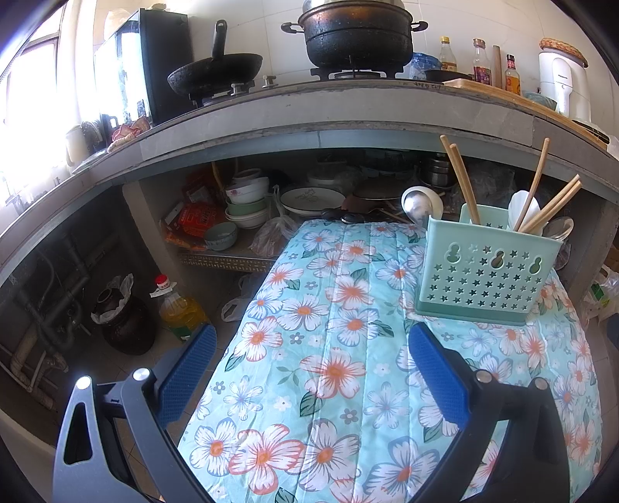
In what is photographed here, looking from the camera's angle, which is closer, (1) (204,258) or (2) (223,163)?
(1) (204,258)

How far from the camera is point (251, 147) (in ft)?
1.378

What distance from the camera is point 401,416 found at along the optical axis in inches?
7.57

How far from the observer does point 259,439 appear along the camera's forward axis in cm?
18.4

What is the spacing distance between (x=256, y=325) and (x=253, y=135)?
1.003 ft

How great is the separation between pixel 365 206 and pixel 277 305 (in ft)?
1.324

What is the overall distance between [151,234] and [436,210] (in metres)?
0.815

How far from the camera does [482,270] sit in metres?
0.229

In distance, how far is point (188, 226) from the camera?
721mm

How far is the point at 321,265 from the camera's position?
15.40 inches

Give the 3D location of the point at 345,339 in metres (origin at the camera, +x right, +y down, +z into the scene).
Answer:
(0.044, 0.096, 0.276)

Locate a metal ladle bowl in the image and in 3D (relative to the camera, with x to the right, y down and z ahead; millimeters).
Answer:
(420, 203), at (142, -73, 278)

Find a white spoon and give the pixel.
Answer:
(522, 211)

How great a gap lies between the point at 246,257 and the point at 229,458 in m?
0.556

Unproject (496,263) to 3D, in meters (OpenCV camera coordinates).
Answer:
(0.216, 0.003, 0.214)

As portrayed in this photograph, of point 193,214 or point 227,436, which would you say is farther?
point 193,214

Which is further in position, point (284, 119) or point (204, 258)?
point (204, 258)

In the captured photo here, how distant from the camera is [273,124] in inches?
13.30

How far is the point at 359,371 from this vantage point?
9.58 inches
